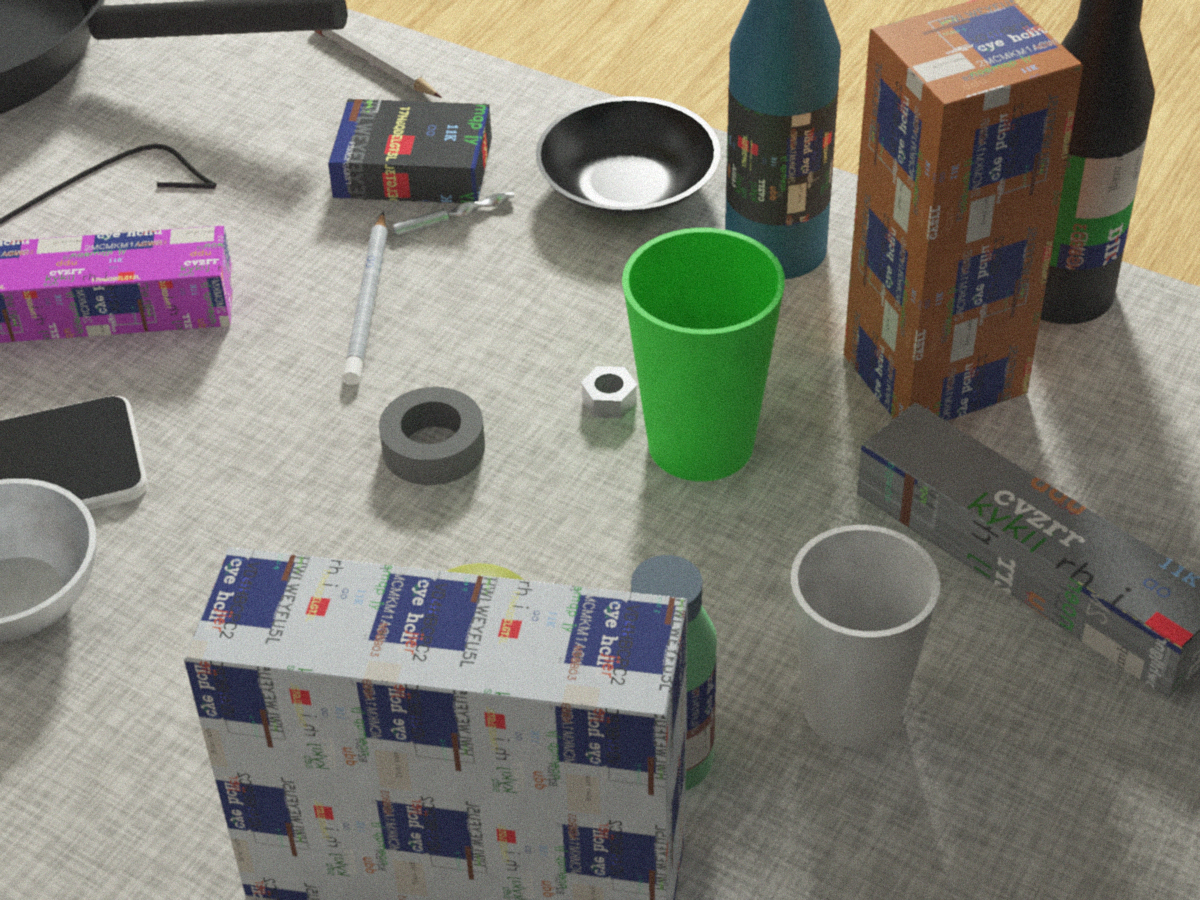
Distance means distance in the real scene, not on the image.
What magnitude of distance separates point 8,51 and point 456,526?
531mm

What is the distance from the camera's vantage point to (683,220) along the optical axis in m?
1.24

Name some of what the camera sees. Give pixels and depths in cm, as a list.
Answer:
- box (957, 204): 100.0 cm
- bowl (627, 155): 127.4 cm

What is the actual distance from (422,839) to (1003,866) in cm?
25.8

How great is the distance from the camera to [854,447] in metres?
1.10

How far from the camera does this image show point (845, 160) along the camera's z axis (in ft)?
8.68

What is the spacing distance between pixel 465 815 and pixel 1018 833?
0.26m

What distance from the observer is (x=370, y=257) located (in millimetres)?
1203

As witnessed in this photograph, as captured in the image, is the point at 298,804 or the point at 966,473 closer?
the point at 298,804

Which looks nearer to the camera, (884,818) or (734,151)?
(884,818)

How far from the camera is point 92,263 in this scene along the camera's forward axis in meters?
1.16

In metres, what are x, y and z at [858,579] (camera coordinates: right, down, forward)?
(0.118, 0.059, 0.952)

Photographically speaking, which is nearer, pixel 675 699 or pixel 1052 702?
pixel 675 699

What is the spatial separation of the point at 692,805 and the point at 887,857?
0.09m

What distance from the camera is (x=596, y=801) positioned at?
81.7cm

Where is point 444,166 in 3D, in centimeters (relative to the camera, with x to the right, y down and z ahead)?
(-9.2, -16.8, 123.3)

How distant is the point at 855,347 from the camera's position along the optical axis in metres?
1.13

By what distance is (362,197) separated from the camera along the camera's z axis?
1.25m
